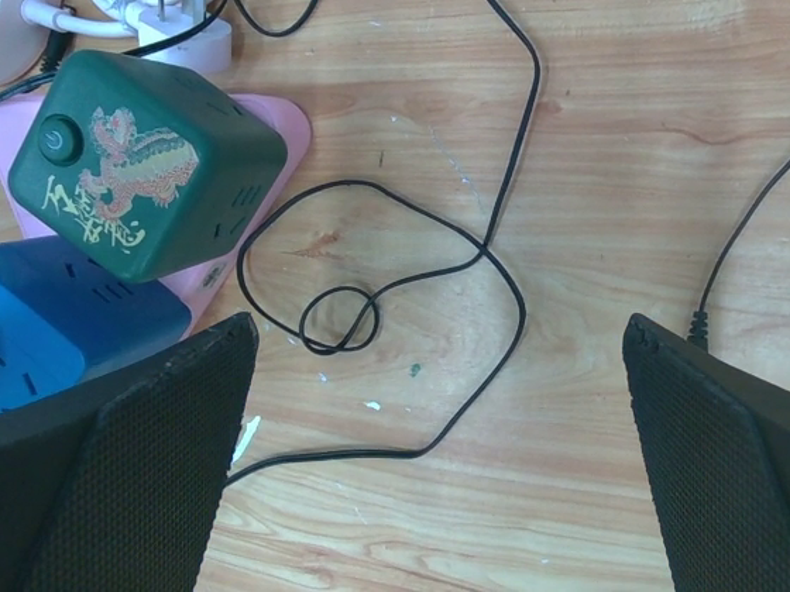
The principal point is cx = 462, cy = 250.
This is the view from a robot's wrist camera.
With axes x right, y down, z forward, give the vector in centimeters that goes from the camera to the green charger plug.
Answer:
(-9.3, -2.6, 17.9)
